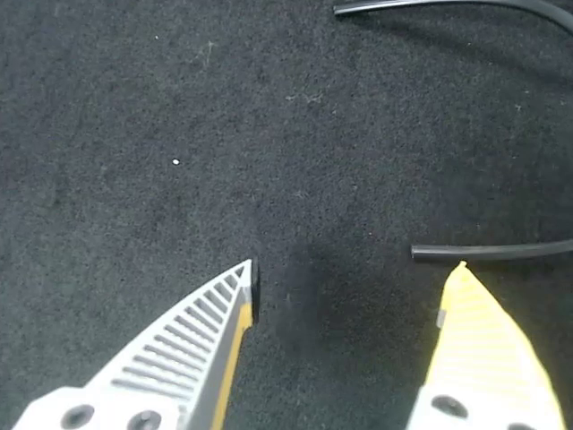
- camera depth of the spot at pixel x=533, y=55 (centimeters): 16.2
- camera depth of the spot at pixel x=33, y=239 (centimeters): 15.7
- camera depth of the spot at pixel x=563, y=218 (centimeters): 15.7
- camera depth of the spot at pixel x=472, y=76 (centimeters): 16.1
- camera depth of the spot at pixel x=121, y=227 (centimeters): 15.7
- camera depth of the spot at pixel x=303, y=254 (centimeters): 15.5
